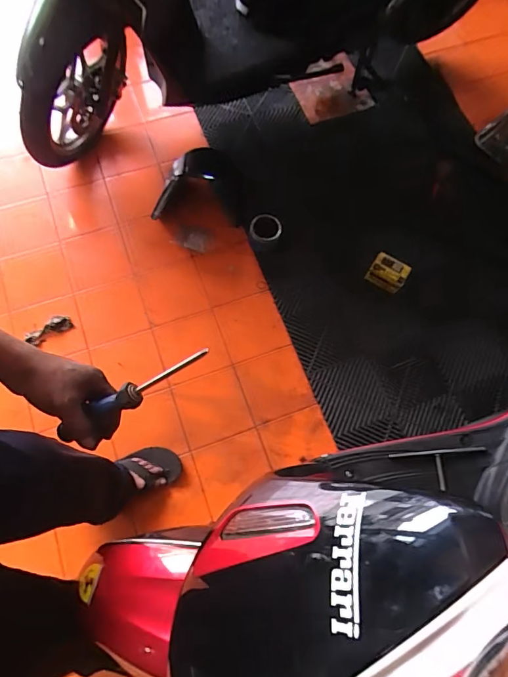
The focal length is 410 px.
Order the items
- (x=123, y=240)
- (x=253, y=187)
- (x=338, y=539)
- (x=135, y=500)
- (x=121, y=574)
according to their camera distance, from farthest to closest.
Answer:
(x=123, y=240) → (x=253, y=187) → (x=135, y=500) → (x=121, y=574) → (x=338, y=539)

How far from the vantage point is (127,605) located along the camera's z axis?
0.615 meters

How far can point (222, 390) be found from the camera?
4.157ft

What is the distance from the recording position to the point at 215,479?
1.184m

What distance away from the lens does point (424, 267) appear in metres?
1.595

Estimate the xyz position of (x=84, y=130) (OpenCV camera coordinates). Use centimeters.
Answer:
(-58.3, -71.7, 141.8)

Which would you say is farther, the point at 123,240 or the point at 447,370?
the point at 123,240

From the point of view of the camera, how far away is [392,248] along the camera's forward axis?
1540mm

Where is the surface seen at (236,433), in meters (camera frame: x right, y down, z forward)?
(-0.052, 0.284, 1.224)

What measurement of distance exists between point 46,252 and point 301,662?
4.869ft

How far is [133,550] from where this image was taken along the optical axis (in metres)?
0.672

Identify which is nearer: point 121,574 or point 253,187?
point 121,574

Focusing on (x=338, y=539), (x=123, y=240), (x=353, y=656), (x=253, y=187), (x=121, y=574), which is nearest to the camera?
(x=353, y=656)

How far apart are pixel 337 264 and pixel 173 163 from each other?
765 millimetres

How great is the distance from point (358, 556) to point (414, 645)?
0.066 m

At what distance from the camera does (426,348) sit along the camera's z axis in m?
1.327

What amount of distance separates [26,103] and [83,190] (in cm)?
32.9

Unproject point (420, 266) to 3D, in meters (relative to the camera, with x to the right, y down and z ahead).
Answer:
(0.643, -0.278, 1.589)

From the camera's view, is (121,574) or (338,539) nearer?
(338,539)

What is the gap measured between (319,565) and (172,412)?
95.2 cm

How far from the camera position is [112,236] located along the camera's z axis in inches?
58.19

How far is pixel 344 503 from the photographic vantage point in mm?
366

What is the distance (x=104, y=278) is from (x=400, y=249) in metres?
1.089
